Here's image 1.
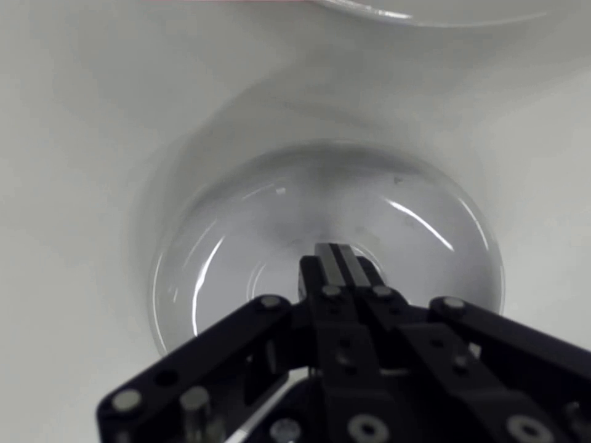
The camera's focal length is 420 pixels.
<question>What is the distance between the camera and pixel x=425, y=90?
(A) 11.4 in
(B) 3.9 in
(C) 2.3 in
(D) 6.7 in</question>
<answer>D</answer>
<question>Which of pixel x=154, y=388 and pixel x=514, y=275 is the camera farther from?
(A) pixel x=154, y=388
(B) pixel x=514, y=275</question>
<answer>B</answer>
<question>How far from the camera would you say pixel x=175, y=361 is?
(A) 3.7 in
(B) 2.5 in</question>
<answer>A</answer>
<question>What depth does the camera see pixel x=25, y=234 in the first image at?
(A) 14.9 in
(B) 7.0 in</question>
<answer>B</answer>
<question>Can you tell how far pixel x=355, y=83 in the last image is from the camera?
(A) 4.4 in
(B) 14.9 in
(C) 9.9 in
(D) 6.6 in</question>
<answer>D</answer>
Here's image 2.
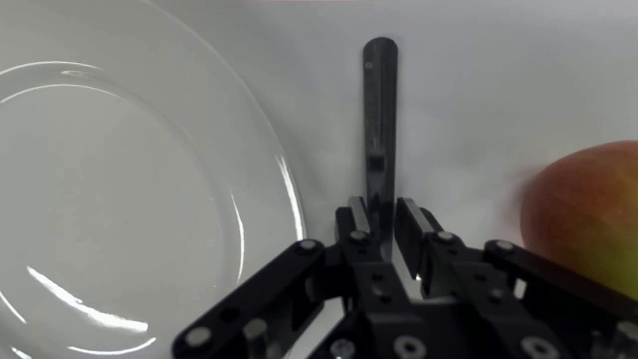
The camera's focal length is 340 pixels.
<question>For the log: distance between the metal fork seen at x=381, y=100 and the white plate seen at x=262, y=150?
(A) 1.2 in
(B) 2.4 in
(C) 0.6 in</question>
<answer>B</answer>
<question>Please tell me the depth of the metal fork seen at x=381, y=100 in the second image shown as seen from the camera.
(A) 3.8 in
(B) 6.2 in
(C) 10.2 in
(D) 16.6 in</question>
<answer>B</answer>
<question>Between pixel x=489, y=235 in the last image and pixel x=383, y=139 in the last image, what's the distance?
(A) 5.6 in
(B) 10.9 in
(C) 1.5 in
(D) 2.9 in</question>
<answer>D</answer>
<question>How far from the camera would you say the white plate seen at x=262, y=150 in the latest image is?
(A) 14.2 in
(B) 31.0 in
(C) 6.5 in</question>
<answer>C</answer>
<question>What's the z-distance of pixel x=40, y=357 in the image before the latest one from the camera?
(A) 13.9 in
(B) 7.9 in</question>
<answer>B</answer>
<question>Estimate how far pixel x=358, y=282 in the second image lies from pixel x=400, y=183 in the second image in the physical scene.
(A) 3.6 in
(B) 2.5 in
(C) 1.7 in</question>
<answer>A</answer>
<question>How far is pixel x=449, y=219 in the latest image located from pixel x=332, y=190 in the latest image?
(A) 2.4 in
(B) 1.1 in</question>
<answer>A</answer>
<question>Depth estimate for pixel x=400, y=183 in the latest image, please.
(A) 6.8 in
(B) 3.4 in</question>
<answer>A</answer>
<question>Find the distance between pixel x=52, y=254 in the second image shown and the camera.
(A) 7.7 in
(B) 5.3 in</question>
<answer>A</answer>
